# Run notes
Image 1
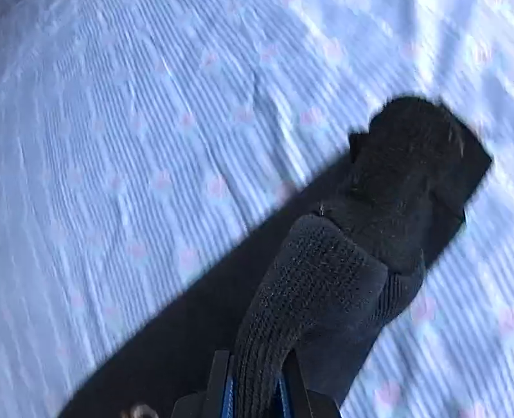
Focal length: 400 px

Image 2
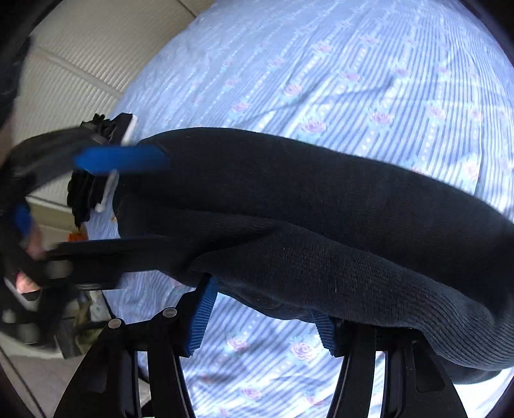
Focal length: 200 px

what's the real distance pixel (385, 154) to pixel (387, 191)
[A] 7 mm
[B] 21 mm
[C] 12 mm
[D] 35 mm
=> D
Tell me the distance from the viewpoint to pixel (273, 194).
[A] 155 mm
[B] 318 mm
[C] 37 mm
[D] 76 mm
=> A
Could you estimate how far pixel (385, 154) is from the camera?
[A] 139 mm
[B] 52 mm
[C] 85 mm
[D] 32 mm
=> A
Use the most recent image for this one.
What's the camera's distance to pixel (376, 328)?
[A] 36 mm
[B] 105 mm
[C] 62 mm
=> C
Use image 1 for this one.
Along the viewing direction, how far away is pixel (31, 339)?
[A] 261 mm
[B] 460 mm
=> B
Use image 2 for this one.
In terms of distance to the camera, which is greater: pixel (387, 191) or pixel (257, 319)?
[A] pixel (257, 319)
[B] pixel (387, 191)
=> A
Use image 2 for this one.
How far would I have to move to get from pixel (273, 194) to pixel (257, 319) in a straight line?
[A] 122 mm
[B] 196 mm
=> A
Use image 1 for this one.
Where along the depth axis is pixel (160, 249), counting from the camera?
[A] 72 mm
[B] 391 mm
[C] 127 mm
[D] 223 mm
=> B
